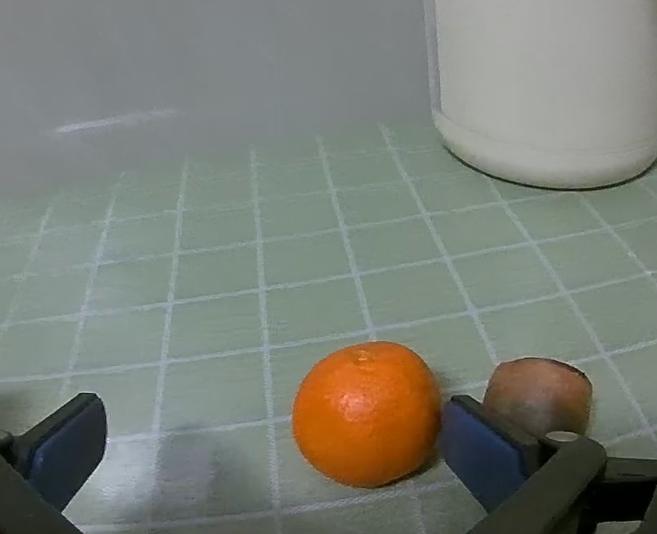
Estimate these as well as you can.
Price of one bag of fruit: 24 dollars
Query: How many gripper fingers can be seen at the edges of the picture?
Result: Two gripper fingers
Query: How much distance separates the camera from the orange at pixel (365, 414)? Report lengths in millimetres. Return JSON.
Result: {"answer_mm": 141}
Query: How far does the green grid mat at pixel (275, 264) lie from the point of view of this shot? Report lengths in millimetres. Return JSON.
Result: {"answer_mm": 244}
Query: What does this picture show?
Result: An orange citrus fruit and a brown rounded object sit near a gripper's dark fingers on a pale green gridded surface, with a large white container behind them.
Query: Has the spot at pixel (536, 399) got more than 80 mm of space between it and the camera? Return JSON.
Result: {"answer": true}
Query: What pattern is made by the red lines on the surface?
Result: The lines on the surface are white, not red, and they form a grid.
Query: Which sits further from the lens, the spot at (143, 202) or the spot at (81, 142)? Return JSON.
Result: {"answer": "spot at (81, 142)"}
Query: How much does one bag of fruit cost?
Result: One bag of fruit costs 24 dollars.
